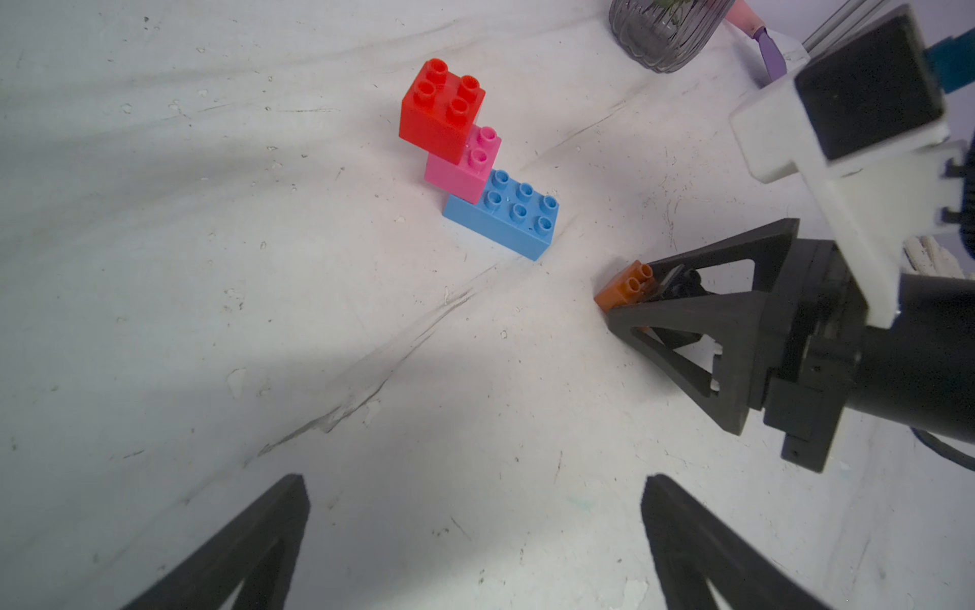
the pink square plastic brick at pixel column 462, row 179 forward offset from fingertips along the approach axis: 12.1 centimetres.
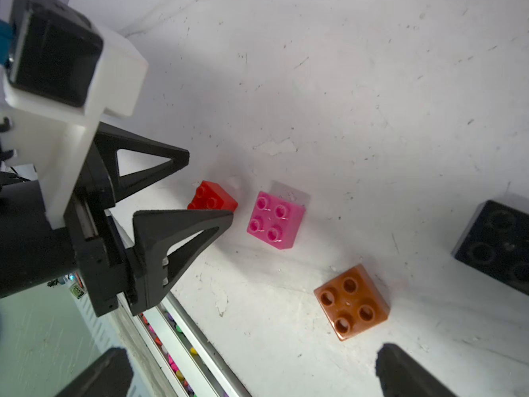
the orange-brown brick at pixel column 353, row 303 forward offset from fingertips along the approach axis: 5.7 centimetres.
